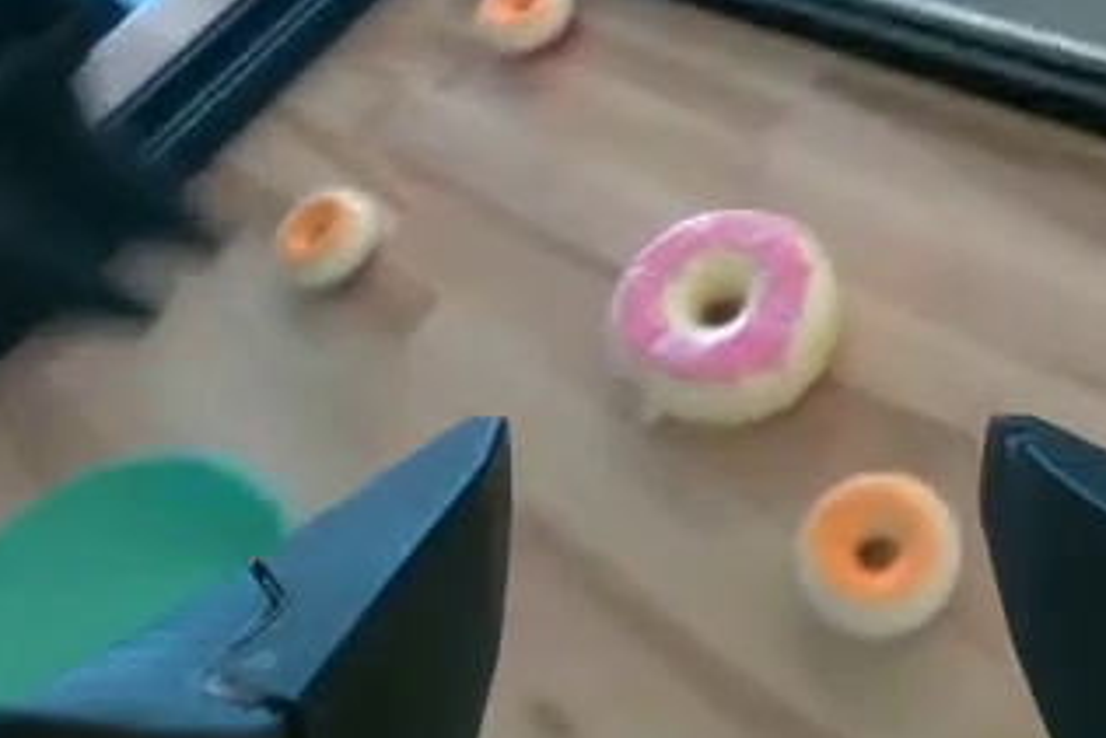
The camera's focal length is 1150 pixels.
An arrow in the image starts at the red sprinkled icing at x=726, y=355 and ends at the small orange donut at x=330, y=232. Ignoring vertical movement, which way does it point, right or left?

Left

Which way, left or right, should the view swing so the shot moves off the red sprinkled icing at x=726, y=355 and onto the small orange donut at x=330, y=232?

Left

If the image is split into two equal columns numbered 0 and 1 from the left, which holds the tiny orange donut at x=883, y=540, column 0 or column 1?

Column 1

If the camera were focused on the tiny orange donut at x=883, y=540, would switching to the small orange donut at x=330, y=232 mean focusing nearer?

No

